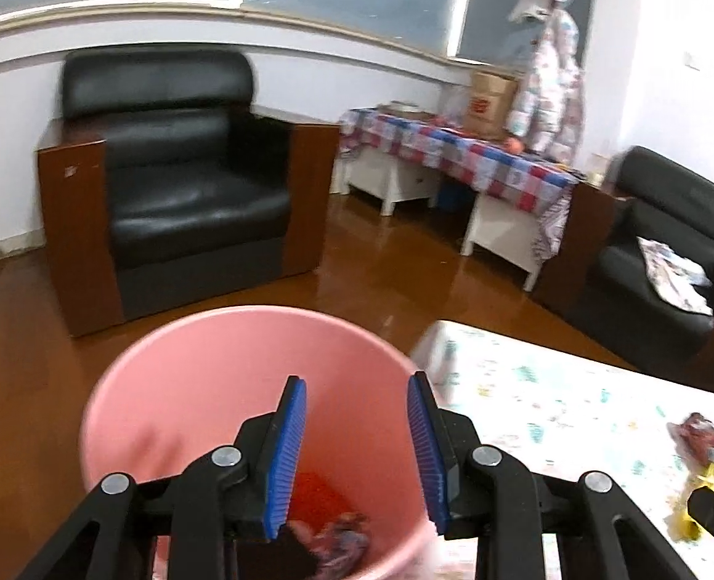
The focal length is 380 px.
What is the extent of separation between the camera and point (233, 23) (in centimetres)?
126.8

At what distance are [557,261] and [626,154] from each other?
2.608 feet

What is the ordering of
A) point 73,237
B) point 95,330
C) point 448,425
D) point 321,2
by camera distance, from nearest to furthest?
point 448,425, point 73,237, point 95,330, point 321,2

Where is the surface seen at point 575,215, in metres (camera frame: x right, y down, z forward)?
(0.817, -0.277, 1.236)

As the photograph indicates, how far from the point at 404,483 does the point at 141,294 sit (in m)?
0.957

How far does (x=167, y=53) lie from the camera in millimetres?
1112

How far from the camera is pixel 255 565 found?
0.781 feet

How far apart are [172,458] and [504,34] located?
261.0 centimetres

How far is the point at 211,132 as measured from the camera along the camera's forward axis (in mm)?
1250

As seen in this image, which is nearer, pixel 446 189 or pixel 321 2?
pixel 321 2

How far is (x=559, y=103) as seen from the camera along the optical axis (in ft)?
4.747

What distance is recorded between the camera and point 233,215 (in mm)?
1008

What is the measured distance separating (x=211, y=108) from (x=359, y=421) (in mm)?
1380

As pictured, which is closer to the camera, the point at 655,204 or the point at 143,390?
the point at 143,390

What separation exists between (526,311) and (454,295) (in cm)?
31.0

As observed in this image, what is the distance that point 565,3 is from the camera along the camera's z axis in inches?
52.19

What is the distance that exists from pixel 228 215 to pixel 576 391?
0.942 m

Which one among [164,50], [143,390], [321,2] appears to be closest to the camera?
[143,390]

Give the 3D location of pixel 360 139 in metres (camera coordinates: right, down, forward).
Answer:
(0.017, -0.828, 1.976)

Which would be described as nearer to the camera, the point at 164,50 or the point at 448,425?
the point at 448,425

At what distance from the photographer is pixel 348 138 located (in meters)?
2.039

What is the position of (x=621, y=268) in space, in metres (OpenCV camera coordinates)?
(0.955, -0.077, 1.130)

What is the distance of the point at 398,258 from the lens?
1638 millimetres
